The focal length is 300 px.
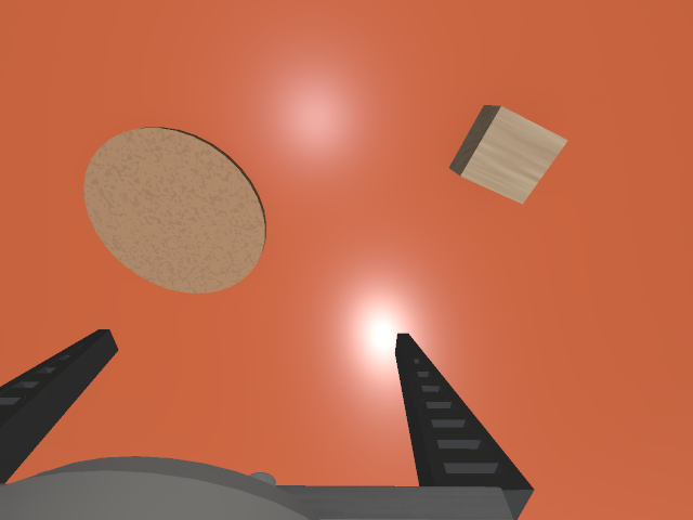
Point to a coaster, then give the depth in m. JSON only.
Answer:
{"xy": [175, 209], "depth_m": 0.168}

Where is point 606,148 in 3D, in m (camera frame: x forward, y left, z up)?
(0.157, -0.136, 0.058)

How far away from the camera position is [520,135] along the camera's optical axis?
0.448 ft

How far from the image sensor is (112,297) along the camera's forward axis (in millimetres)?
202

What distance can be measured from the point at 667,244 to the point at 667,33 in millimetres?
116

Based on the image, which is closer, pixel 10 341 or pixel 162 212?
pixel 162 212

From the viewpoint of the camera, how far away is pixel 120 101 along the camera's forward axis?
0.480 feet

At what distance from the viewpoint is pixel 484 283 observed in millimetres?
197

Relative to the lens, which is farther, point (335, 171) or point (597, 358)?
point (597, 358)

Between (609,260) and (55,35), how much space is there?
12.40 inches

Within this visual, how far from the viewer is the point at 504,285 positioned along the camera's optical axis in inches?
7.78

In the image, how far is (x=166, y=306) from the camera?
0.205 meters

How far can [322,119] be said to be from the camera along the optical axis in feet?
0.493

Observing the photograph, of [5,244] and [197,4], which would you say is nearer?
[197,4]

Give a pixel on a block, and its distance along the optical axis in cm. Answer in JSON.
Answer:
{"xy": [506, 153], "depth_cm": 14.0}

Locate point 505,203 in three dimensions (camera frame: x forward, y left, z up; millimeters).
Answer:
(171, -90, 32)

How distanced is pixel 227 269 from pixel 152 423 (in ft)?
0.615

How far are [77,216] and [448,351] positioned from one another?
256mm

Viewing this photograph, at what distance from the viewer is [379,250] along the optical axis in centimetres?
18.5
